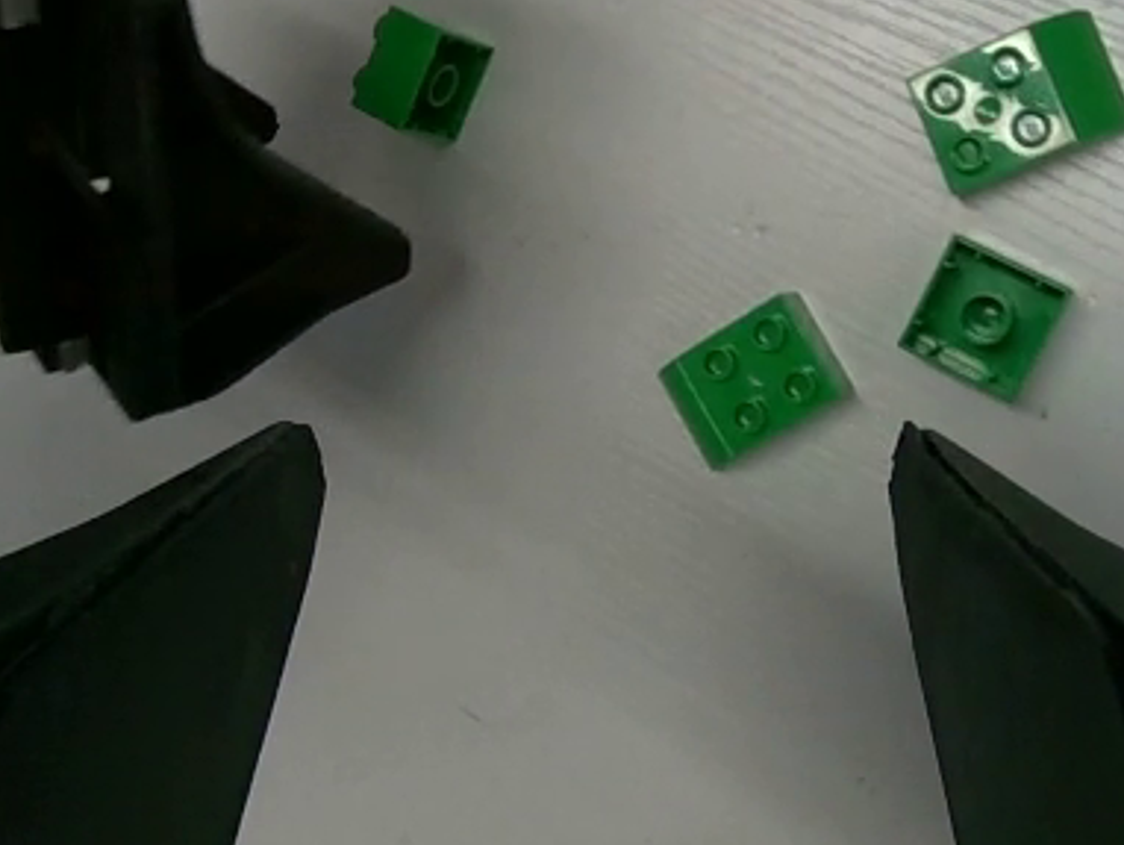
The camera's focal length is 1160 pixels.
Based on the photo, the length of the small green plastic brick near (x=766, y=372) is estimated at 1.8 inches.
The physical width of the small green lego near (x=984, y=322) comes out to 1.3 inches.
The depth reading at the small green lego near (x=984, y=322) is 11.5 inches.
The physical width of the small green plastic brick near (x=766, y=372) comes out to 1.2 inches.
